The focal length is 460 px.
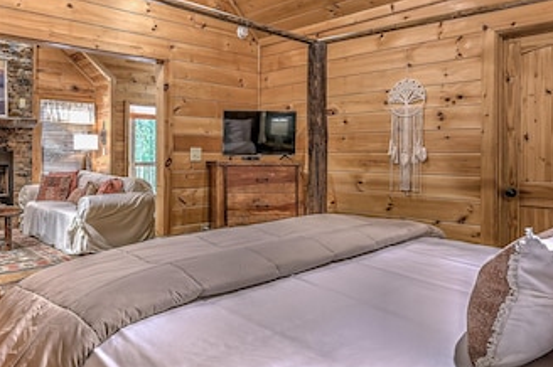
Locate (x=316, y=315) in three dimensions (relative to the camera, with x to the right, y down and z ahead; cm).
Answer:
(9, 34, 126)

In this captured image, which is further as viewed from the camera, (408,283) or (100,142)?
(100,142)

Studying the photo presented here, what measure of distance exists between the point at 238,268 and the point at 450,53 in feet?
10.1

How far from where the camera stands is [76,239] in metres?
4.54

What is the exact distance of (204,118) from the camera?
4.56 meters

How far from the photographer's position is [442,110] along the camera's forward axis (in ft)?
12.7

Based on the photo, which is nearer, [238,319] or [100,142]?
[238,319]

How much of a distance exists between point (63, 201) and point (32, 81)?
275 centimetres

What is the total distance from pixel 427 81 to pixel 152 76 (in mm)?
5344

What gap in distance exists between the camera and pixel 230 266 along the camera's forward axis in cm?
144

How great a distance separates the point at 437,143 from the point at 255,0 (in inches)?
90.8

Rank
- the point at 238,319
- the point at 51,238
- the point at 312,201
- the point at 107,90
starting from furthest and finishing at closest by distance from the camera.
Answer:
the point at 107,90 > the point at 51,238 > the point at 312,201 > the point at 238,319

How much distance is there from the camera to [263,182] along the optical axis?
4.33m

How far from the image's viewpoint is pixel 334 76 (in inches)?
176

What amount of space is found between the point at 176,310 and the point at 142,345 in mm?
186

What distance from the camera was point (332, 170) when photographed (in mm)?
4542

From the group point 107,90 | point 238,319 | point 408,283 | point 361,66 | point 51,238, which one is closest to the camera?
point 238,319

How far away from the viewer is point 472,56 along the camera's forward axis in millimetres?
3710

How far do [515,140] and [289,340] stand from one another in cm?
319

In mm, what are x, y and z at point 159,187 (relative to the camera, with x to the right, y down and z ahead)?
(-1142, 37, 4290)

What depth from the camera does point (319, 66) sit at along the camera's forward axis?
9.91ft

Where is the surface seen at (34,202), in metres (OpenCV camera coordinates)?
(-3.18, 0.26, 5.62)

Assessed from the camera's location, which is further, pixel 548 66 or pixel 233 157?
pixel 233 157
